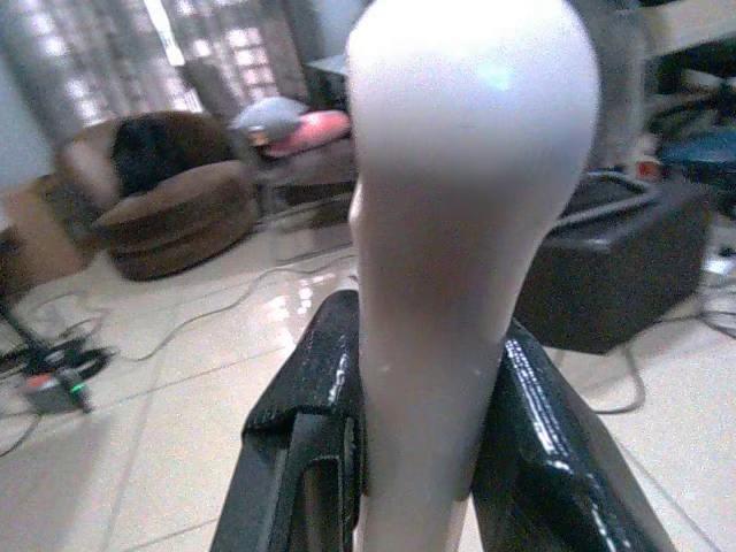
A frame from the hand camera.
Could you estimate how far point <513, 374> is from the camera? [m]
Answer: Around 0.068 metres.
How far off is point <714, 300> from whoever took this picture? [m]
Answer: Around 1.125 metres.
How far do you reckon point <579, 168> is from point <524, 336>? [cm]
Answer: Around 2.6 centimetres.
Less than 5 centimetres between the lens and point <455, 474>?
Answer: No.
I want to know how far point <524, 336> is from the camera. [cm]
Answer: Around 7.4 centimetres.
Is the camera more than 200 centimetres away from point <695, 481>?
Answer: No.
